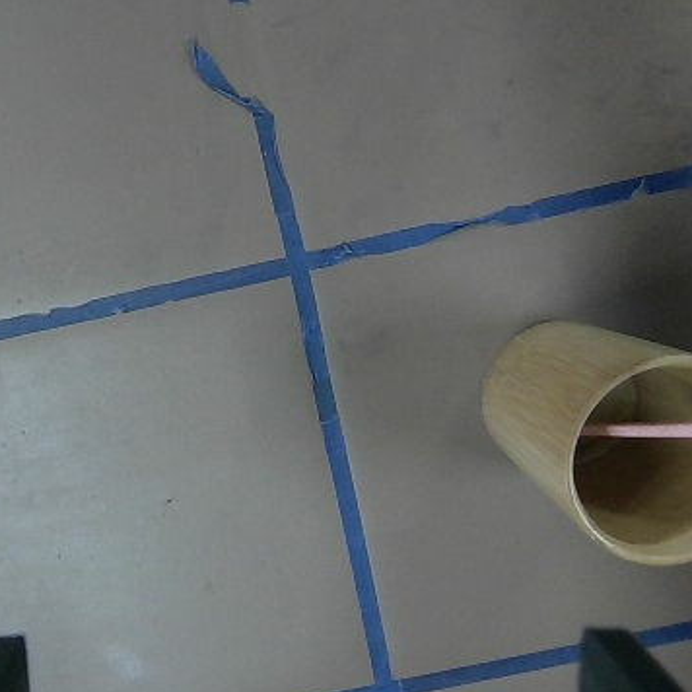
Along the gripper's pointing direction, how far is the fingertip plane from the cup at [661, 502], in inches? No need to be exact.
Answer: Around 9in to go.
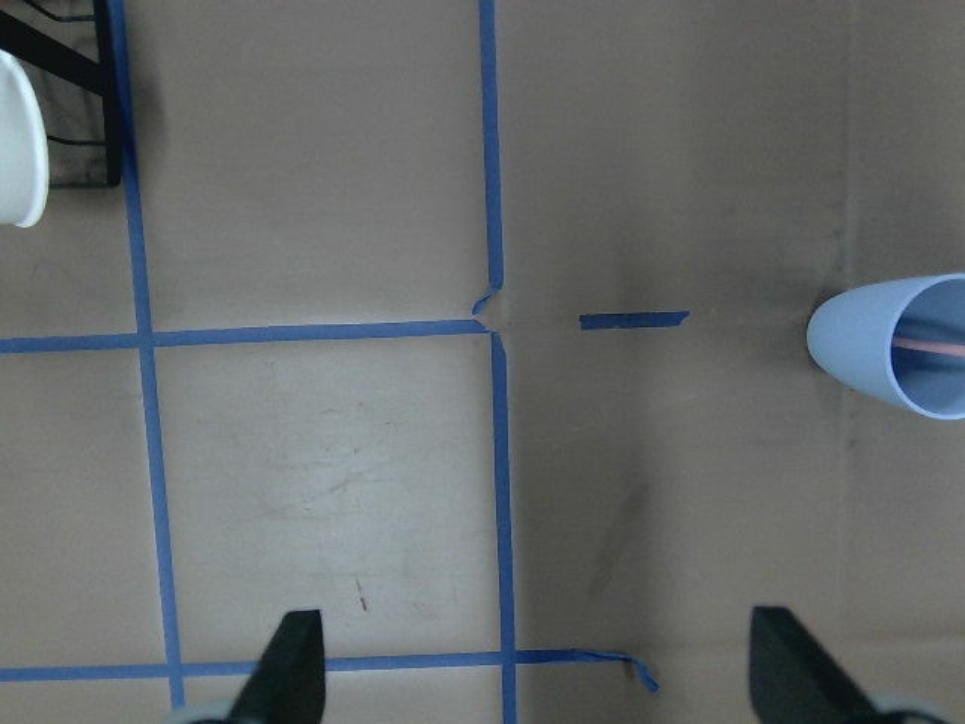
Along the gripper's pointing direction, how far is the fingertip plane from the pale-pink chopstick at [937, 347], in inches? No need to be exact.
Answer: Around 11in to go.
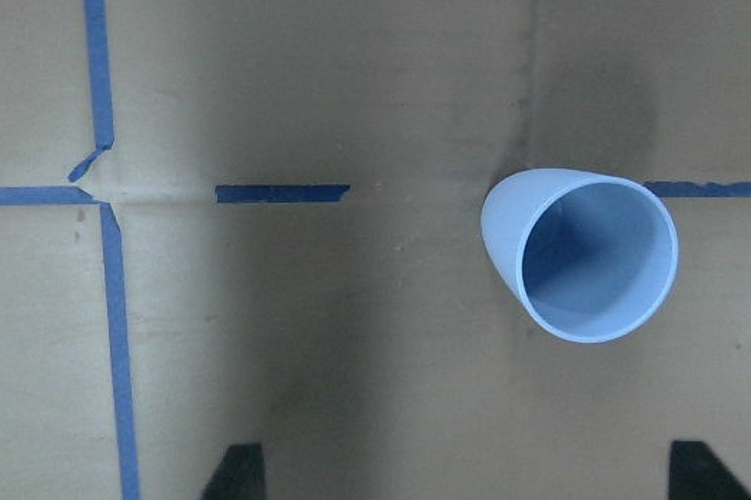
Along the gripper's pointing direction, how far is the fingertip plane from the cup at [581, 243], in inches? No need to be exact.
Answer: Around 9in to go.
